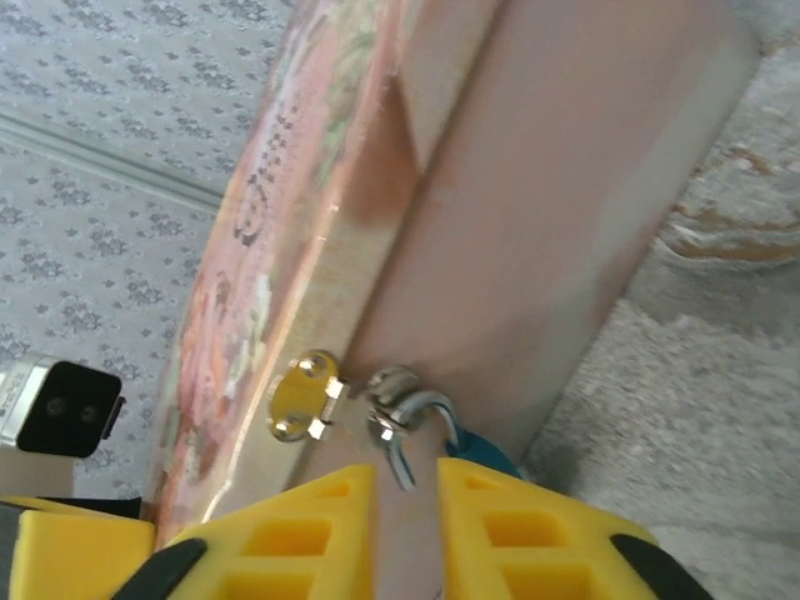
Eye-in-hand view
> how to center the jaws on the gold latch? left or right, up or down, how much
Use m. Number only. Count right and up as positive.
-0.021, 0.010
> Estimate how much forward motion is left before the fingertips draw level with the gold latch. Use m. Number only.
0.016
